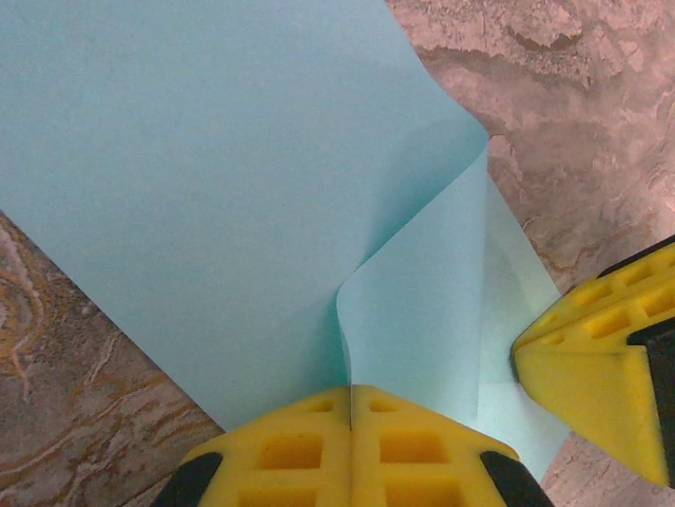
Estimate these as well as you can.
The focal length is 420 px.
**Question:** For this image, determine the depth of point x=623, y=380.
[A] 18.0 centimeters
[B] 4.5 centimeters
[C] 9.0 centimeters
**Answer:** [C] 9.0 centimeters

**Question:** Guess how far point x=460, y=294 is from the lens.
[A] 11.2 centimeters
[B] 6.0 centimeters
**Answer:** [A] 11.2 centimeters

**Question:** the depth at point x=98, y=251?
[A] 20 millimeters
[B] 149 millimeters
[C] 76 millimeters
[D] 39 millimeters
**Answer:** [C] 76 millimeters

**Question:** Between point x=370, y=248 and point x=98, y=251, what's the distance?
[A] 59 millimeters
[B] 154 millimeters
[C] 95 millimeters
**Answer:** [A] 59 millimeters

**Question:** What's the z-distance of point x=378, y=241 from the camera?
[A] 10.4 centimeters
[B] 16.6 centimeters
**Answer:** [A] 10.4 centimeters

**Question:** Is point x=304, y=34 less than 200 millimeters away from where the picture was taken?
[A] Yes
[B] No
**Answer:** [A] Yes

